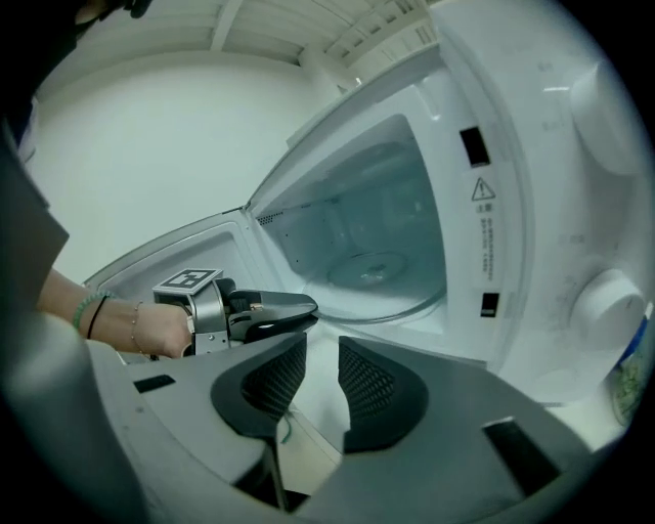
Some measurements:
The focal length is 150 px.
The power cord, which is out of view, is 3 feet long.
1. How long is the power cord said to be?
3 feet
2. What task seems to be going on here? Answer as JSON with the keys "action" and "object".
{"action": "opening or closing the door", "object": "microwave"}
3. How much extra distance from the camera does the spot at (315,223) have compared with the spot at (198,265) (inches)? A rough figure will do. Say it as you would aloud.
Seven inches.
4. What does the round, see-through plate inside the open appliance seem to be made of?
Glass
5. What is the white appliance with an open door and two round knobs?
A microwave oven
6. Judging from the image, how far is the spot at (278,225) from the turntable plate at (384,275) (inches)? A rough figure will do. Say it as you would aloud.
Nine inches.
